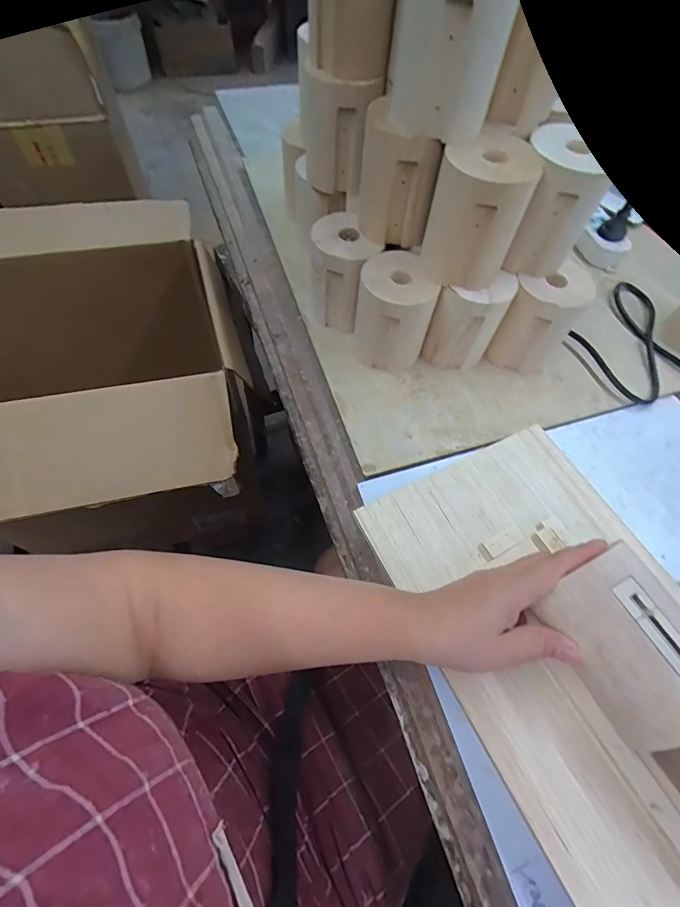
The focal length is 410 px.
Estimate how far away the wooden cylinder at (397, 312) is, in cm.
44.9
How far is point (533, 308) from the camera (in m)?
0.421
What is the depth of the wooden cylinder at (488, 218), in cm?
37.6
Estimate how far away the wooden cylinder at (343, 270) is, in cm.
47.4
